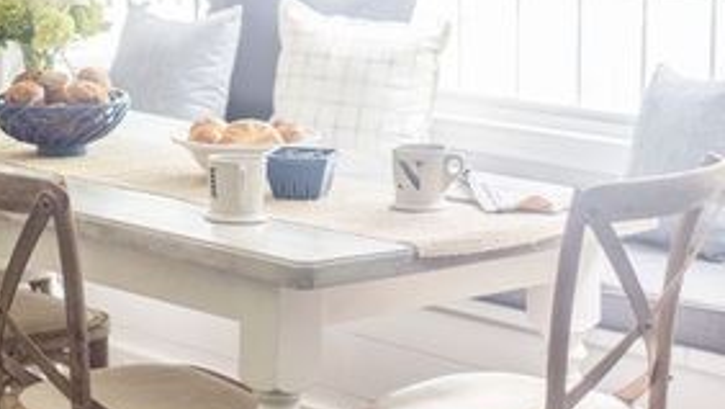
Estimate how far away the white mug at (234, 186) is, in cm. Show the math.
Endpoints: (237, 148), (237, 224)
Physical span ≈ 13.4 cm
Span in pixels = 224 − 148 = 76 px
Focal length ≈ 2130 px
Depth = focal length × physical span / span in pixels = 2130 × 13.4 / 76 = 375.6 cm
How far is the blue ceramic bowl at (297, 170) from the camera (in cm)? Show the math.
Endpoints: (266, 172), (334, 172)
Physical span ≈ 12.6 cm
Span in pixels = 334 − 266 = 68 px
Depth = focal length × physical span / span in pixels = 2130 × 12.6 / 68 = 394.7 cm
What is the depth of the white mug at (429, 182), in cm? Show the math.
Endpoints: (391, 172), (467, 172)
Physical span ≈ 13.7 cm
Span in pixels = 467 − 391 = 76 px
Depth = focal length × physical span / span in pixels = 2130 × 13.7 / 76 = 384.0 cm
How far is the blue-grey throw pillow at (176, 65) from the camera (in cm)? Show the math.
Endpoints: (111, 65), (234, 64)
Physical span ≈ 32.4 cm
Span in pixels = √((234 − 111)² + (65 − 64)²) = 123 px
Depth = focal length × physical span / span in pixels = 2130 × 32.4 / 123 = 561.1 cm
